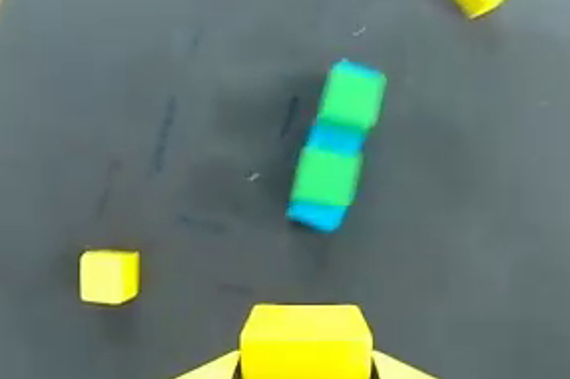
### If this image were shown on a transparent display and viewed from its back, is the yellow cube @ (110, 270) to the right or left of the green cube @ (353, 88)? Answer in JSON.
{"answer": "right"}

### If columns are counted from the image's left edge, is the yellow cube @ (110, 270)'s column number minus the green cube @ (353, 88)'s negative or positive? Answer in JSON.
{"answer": "negative"}

